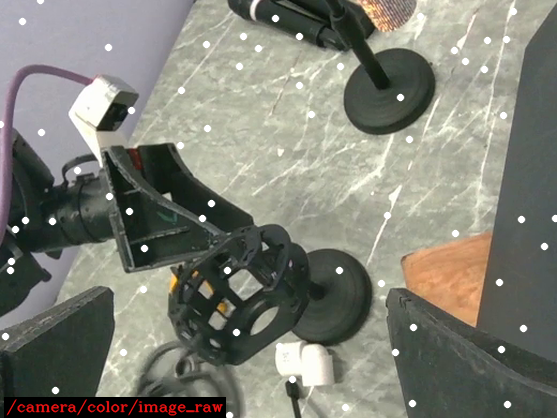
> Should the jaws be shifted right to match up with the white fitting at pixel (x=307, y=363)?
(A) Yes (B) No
(A) Yes
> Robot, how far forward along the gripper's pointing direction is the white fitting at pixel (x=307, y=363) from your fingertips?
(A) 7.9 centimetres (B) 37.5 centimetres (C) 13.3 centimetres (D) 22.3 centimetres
(C) 13.3 centimetres
